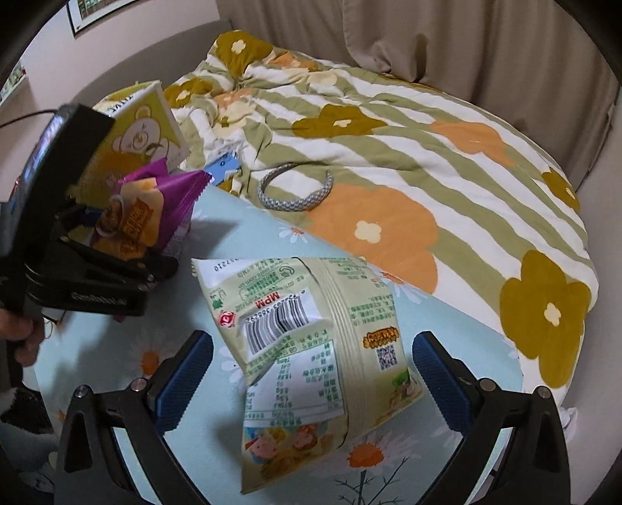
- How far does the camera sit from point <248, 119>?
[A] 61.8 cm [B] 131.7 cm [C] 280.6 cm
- [A] 61.8 cm
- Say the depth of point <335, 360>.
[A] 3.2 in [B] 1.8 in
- [A] 3.2 in
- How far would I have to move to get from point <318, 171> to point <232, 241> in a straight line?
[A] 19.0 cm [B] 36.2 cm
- [B] 36.2 cm
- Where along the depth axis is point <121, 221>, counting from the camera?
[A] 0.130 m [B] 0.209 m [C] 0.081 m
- [A] 0.130 m
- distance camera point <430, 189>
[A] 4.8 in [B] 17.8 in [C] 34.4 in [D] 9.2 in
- [B] 17.8 in
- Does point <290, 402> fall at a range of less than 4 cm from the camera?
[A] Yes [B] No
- [B] No
